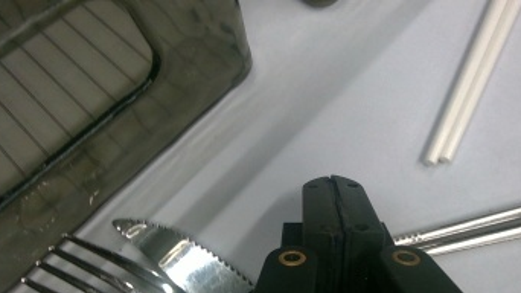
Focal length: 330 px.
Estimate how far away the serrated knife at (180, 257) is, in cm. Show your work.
Physical size ≈ 1.3 cm
Edge pixels: (168, 275), (193, 240)
Size in pixels = √((193 − 168)² + (275 − 240)²) = 43 px
Depth = focal length × physical size ÷ size in pixels = 330 × 1.3 ÷ 43 = 10.0 cm
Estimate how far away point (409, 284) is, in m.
0.06
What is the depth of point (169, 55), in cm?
9.3
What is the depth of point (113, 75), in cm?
12.9
